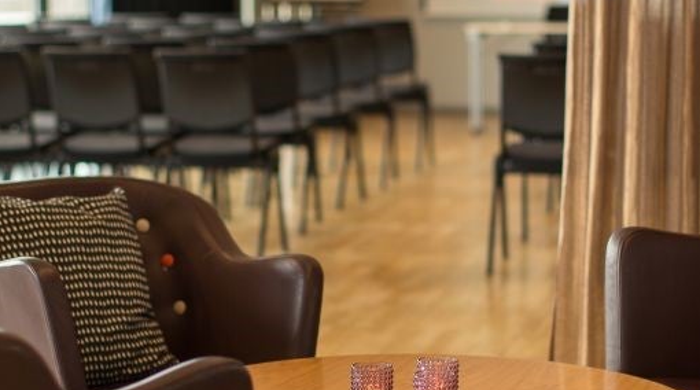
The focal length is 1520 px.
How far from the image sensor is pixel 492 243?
6.55m

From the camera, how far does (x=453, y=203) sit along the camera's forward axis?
27.2 feet

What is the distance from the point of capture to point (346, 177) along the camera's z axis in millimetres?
9108

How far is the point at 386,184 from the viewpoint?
29.3 feet

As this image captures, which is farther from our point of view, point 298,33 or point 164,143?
point 298,33

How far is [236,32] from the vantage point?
9288 millimetres

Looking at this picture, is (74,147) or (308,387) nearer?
(308,387)

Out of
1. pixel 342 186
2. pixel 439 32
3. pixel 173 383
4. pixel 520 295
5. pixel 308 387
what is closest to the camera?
pixel 173 383

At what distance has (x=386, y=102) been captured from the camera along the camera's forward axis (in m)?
8.96

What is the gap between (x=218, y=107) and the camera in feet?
21.7

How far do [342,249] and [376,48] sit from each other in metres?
2.40

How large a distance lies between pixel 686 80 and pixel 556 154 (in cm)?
210

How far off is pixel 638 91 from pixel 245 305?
1490 millimetres

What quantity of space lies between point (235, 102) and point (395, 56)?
10.1ft

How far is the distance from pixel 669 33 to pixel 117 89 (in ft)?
10.3

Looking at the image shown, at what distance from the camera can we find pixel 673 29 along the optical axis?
4.24 meters

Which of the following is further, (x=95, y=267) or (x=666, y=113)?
(x=666, y=113)

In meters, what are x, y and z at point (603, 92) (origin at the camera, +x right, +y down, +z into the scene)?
(0.72, -0.29, 4.30)

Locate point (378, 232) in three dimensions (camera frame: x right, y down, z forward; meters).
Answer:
(0.14, 0.18, 7.47)

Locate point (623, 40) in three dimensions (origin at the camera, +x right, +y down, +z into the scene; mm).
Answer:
(776, -438, 4301)

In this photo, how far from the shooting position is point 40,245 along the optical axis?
3180 mm

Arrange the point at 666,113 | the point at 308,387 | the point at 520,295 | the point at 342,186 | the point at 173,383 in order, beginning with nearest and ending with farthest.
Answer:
the point at 173,383, the point at 308,387, the point at 666,113, the point at 520,295, the point at 342,186

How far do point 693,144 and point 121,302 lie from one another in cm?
182
